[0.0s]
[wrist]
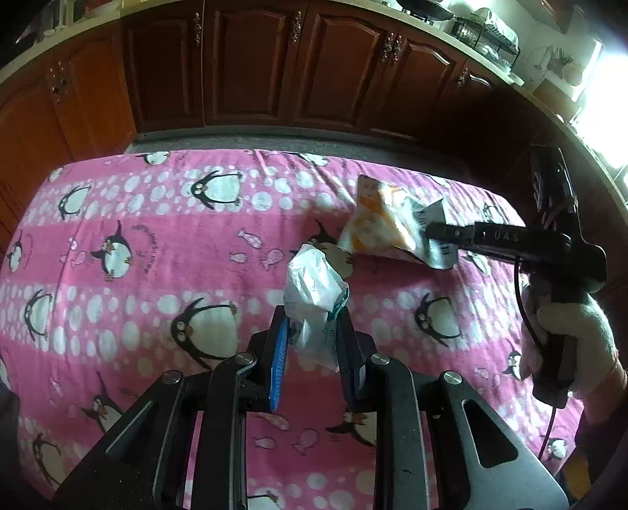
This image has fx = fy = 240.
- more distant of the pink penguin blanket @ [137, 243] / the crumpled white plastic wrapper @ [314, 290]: pink penguin blanket
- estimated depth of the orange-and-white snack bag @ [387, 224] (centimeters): 18.8
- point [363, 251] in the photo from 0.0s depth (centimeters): 19.4
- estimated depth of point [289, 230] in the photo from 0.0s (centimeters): 20.8
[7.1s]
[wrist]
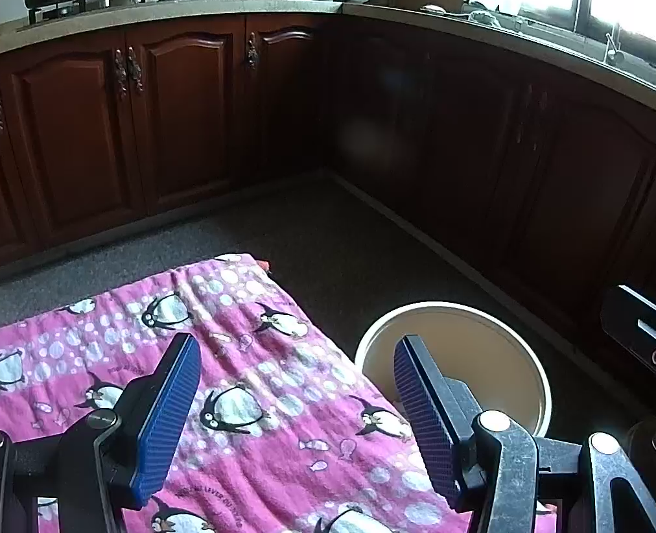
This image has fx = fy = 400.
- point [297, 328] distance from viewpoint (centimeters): 39.3
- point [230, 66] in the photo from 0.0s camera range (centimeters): 73.8
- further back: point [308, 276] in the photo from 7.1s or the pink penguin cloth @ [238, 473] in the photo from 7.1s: point [308, 276] in the photo from 7.1s
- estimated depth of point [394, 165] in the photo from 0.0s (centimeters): 119.9
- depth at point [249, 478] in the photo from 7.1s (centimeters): 26.8
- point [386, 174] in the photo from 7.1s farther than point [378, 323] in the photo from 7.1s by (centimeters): 93.8
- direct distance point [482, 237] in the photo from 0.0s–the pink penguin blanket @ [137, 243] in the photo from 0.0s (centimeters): 27.5
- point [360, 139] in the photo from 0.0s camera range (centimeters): 118.6
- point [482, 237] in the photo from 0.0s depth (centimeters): 14.3
